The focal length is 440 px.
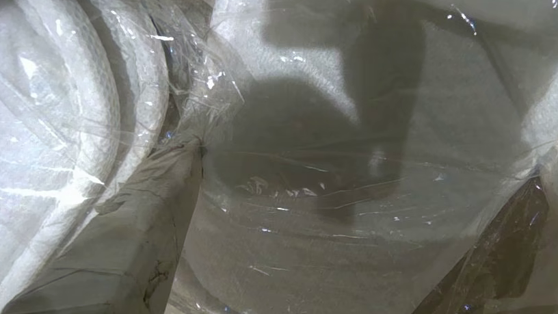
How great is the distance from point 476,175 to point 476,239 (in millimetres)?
23

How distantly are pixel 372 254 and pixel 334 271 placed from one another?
0.60 inches

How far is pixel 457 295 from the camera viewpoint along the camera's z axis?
154mm

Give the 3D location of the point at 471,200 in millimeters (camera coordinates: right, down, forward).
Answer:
(62, 14, 136)

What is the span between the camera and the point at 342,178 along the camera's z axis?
5.58 inches

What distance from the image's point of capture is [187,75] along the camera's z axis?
13.9cm

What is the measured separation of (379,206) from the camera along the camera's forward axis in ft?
0.470

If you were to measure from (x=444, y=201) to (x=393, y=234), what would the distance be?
0.067ft

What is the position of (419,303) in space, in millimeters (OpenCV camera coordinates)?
(52, 54, 155)

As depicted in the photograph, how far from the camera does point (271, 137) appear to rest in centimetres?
14.2

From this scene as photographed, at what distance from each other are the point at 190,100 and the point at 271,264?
6.3 centimetres

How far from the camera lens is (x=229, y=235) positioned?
155 mm

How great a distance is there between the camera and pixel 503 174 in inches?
5.20

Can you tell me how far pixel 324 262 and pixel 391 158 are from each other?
4.5 centimetres

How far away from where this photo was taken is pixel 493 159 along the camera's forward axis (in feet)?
0.427

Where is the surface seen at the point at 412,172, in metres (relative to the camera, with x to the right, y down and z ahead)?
(0.043, 0.005, 0.137)

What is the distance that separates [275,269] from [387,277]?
4.0 centimetres

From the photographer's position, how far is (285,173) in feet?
0.474
